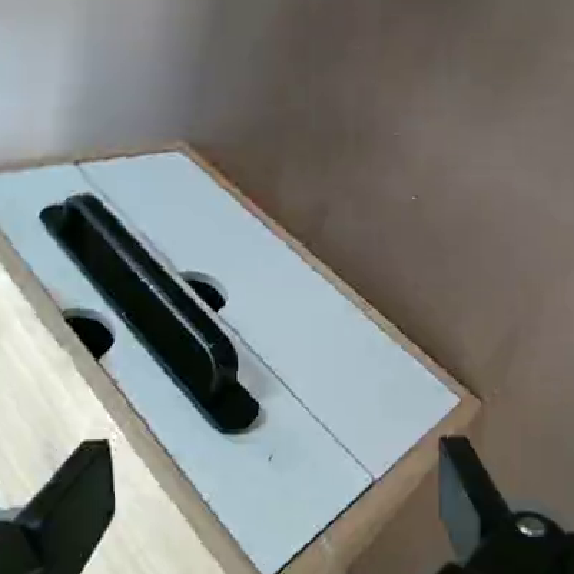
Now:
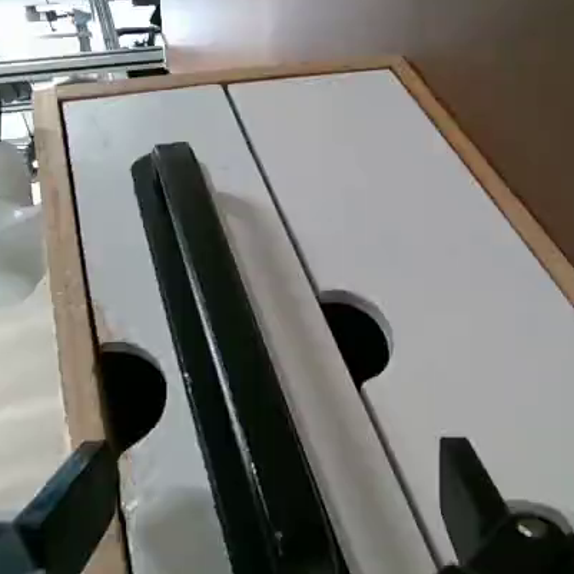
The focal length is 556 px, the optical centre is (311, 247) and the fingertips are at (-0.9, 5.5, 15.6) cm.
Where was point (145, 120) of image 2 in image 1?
[30, 187]
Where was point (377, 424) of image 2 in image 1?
[230, 326]
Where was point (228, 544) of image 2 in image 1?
[178, 382]
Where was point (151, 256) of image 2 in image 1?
[74, 263]
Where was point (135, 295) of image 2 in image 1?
[72, 284]
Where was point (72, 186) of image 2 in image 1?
out of view
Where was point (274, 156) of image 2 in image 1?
[126, 205]
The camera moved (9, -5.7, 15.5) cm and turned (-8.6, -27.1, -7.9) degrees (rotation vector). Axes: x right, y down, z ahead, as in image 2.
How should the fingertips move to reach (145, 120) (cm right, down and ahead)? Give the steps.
Match in image 1: (30, 187)
Lens distortion: small
Without the rotation = (30, 187) rotated by (8.6, 27.1, 7.9) degrees = (325, 92)
Disparity in x = 325 - 145 = 180 px
Pixels from centre = 325 - 311 = 14 px
Depth = (focal length * move right - pixels from centre * move ahead) / disparity = (556 * 9 - 14 * 15.5) / 180 = (5004 - 217) / 180 = 4787 / 180 = 26.6 cm
Right of the camera = (x - centre x) * depth / focal length = (145 - 311) * 26.6 / 556 = -7.9 cm
Down from the camera = (y - centre y) * depth / focal length = (120 - 247) * 26.6 / 556 = -6.1 cm
Offset = (right, down, depth) - fingertips = (-7.9, -6.1, 26.6) - (-0.9, 5.5, 15.6) = (-7.0, -11.6, 11.0) cm
Would closing now pinch that exact spot? no
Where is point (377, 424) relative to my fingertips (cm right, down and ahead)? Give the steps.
Match in image 1: (230, 326)
Lens distortion: small
Without the rotation = (230, 326) rotated by (8.6, 27.1, 7.9) degrees = (495, 249)
Disparity in y = 249 - 424 = -175 px
Pixels from centre = 249 - 247 = 2 px
Depth = (focal length * move down - pixels from centre * move ahead) / disparity = (556 * (-5.7) - 2 * 15.5) / (-175) = (-3169.2 - 31) / (-175) = -3200.2 / (-175) = 18.3 cm
Right of the camera = (x - centre x) * depth / focal length = (377 - 311) * 18.3 / 556 = 2.2 cm
Down from the camera = (y - centre y) * depth / focal length = (424 - 247) * 18.3 / 556 = 5.8 cm
Offset = (right, down, depth) - fingertips = (2.2, 5.8, 18.3) - (-0.9, 5.5, 15.6) = (3.1, 0.3, 2.7) cm
Would closing now pinch that exact spot? no
